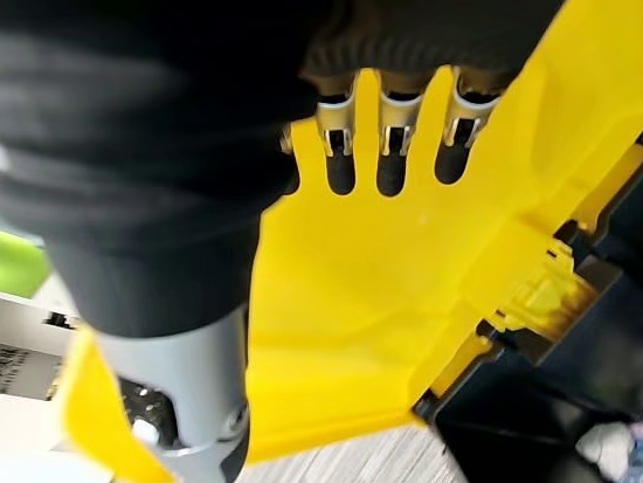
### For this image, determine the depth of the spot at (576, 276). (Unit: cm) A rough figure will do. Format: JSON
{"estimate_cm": 27}

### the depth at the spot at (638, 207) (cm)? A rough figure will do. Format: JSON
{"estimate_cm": 26}

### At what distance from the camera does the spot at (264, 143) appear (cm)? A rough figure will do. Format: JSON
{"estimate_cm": 6}

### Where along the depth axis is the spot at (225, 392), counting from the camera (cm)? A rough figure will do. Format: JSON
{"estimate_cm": 8}

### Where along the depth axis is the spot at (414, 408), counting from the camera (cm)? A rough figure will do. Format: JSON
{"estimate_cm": 29}

